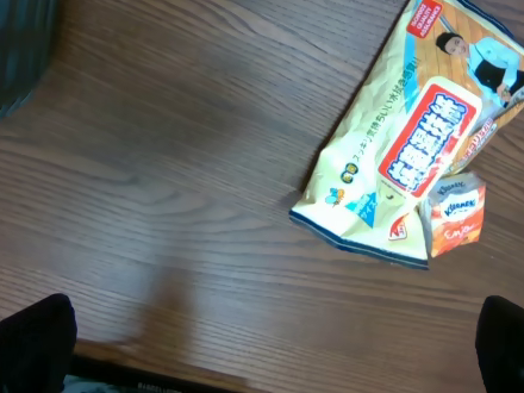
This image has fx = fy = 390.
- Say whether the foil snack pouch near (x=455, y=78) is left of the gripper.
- nope
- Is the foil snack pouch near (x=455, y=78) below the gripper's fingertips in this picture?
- nope
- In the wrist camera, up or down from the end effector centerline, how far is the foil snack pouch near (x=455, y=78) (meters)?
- up: 0.007 meters
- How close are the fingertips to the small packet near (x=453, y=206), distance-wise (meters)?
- around 0.297 meters
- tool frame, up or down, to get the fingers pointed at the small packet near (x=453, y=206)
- down
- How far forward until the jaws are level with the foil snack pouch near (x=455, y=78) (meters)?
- around 0.256 meters
